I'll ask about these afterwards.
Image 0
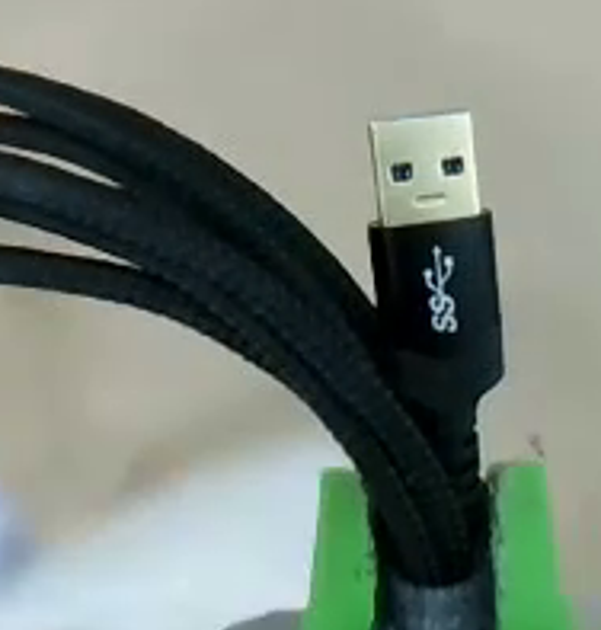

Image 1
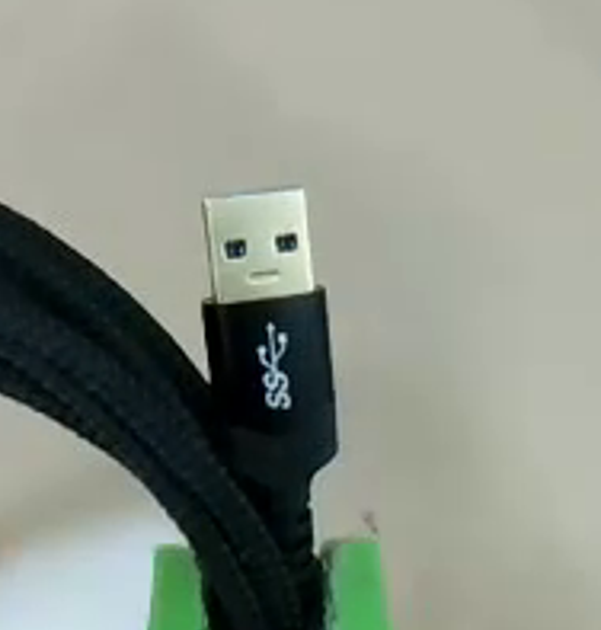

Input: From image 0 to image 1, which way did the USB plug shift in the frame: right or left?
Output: Left.
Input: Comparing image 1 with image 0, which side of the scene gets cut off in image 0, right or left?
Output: Right.
